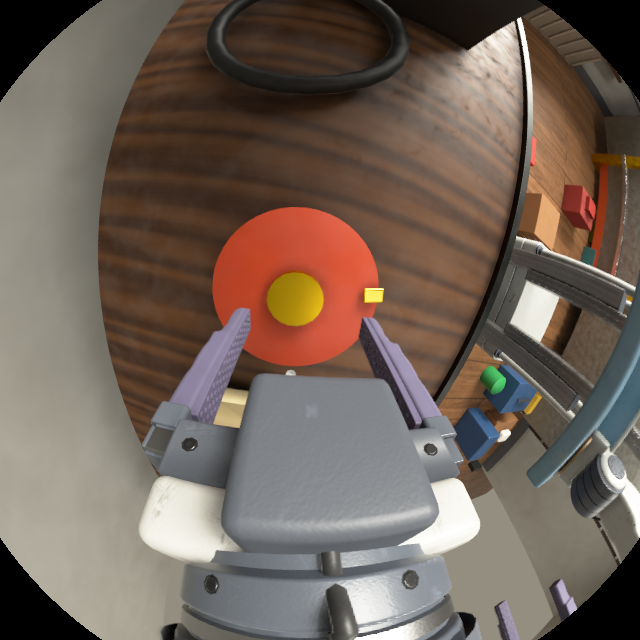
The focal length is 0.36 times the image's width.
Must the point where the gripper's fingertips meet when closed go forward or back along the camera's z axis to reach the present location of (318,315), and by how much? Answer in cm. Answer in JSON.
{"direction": "forward", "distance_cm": 7.8}

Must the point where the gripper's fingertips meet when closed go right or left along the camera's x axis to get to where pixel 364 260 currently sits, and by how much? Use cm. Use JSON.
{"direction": "right", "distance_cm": 5.6}

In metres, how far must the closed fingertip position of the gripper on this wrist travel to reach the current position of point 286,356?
0.11

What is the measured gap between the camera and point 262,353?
26.5cm

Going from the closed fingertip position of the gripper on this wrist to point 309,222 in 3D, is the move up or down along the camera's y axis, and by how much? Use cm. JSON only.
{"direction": "up", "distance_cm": 9.5}

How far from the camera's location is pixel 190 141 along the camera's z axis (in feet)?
0.70

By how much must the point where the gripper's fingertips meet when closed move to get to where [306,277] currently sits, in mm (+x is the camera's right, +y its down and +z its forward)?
(-3, -43, 50)

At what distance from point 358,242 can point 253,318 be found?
13.4 cm

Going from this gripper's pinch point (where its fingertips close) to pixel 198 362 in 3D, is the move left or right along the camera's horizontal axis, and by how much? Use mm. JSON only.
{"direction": "left", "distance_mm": 46}

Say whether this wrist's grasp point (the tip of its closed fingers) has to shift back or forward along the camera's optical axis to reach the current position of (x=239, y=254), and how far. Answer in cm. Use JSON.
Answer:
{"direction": "forward", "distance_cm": 4.6}

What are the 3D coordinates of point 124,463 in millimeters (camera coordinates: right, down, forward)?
(-987, 725, 720)

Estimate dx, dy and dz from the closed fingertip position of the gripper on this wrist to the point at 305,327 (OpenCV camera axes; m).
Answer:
(-0.005, 0.006, 0.083)

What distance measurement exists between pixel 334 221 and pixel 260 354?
0.553 feet

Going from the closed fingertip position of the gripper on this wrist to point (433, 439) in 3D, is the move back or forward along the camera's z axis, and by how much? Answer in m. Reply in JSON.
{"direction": "back", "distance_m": 0.109}

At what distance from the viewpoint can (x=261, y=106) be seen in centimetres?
20.7

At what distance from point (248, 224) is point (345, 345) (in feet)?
0.56

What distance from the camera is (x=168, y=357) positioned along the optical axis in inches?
13.59

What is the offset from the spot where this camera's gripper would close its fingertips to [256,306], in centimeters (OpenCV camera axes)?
(-5.6, -1.6, 6.8)

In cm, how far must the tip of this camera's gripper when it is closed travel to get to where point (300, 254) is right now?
8.3

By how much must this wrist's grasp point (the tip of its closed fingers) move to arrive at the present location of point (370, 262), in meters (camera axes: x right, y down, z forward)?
(0.062, -0.062, 0.064)
